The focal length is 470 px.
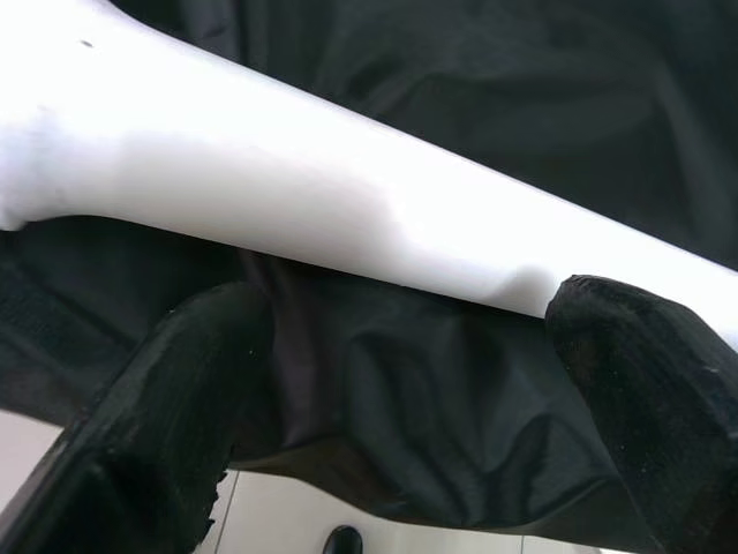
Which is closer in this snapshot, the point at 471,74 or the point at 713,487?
the point at 713,487

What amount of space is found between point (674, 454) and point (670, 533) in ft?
0.037

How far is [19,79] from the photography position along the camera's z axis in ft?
0.234

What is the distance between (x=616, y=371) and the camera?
0.249ft

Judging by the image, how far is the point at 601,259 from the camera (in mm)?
123

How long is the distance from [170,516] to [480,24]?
0.144 meters

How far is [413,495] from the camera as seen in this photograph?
0.402ft

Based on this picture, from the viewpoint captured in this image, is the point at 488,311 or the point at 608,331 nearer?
the point at 608,331

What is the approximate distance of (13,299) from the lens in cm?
9.5

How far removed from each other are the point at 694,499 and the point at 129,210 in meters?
0.105

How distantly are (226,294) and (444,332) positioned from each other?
0.064 metres

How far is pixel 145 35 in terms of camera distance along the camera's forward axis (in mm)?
85

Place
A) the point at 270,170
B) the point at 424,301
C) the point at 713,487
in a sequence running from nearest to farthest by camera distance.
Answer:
the point at 713,487
the point at 270,170
the point at 424,301

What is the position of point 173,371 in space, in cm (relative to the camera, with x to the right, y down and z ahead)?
(-2.7, 1.3, 6.4)

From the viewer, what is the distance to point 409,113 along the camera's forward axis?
0.127m

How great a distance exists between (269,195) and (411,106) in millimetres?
54

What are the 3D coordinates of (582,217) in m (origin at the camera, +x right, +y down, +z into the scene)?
(0.056, -0.015, 0.125)

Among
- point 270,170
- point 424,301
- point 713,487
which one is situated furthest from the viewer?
point 424,301

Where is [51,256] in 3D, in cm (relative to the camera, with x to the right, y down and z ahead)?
(-6.7, -0.4, 9.6)

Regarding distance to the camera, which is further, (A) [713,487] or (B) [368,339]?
(B) [368,339]

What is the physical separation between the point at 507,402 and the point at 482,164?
67 millimetres

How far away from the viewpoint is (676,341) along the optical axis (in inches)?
2.55

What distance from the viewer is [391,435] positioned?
0.399ft
